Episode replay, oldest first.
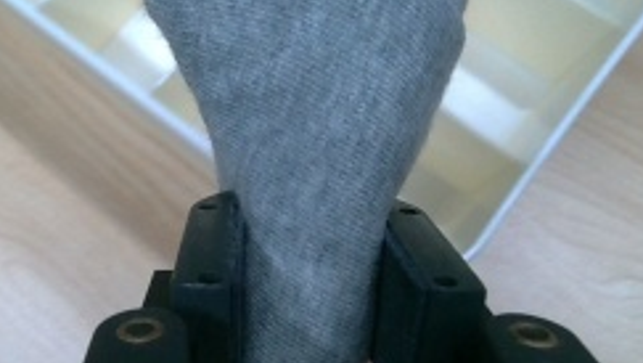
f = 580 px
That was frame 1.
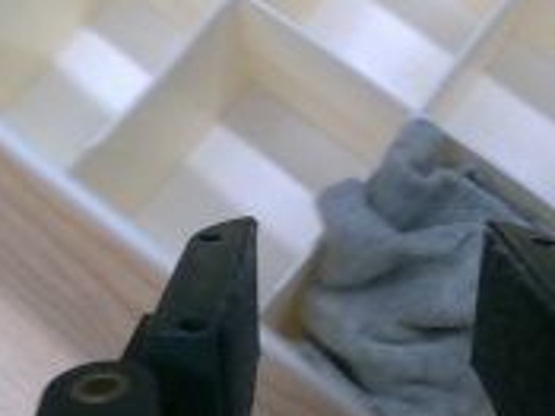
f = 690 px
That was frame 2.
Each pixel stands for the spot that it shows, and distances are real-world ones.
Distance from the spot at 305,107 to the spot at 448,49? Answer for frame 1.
2.4 centimetres
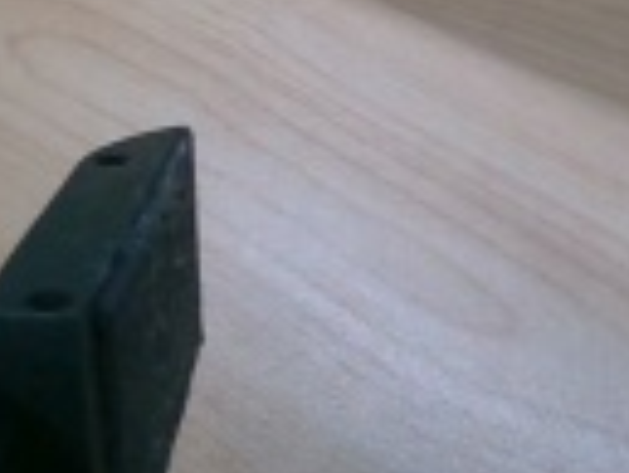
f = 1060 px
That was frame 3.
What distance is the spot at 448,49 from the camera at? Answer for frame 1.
9.4 centimetres
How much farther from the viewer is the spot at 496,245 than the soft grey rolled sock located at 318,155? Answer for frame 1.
15.3 centimetres
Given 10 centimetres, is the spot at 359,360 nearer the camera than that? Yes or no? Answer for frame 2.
No
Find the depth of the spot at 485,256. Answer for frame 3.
15.8 centimetres
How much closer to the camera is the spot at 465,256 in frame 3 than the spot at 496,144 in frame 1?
9.6 centimetres
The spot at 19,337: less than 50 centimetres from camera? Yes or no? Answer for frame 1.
Yes
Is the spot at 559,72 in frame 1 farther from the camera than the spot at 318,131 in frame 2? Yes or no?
Yes
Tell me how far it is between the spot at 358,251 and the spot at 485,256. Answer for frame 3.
1.9 centimetres
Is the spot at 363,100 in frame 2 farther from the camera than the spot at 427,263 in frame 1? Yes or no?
Yes
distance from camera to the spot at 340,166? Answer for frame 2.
21.4 centimetres
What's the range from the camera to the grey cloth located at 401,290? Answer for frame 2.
15.9 centimetres
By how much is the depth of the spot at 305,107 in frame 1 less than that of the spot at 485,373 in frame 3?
5.7 centimetres
